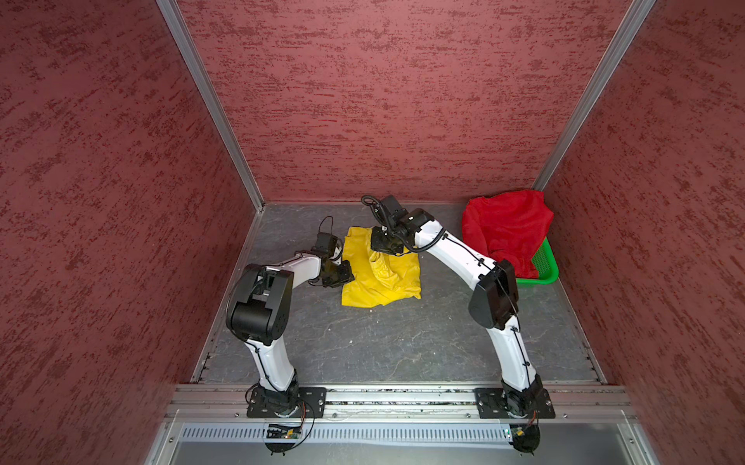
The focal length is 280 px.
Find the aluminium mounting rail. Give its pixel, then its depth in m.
(573, 402), 0.770 m
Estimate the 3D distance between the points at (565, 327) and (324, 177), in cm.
101.6
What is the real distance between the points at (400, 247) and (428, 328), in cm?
28.0
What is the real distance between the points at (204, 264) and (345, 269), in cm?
44.8
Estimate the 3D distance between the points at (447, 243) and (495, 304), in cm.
15.3
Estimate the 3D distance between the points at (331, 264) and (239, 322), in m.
0.368
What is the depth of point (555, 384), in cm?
80.9
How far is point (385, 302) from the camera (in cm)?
91.8
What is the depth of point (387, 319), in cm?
90.9
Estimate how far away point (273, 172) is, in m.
1.145
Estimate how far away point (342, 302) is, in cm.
90.8
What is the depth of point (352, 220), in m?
1.178
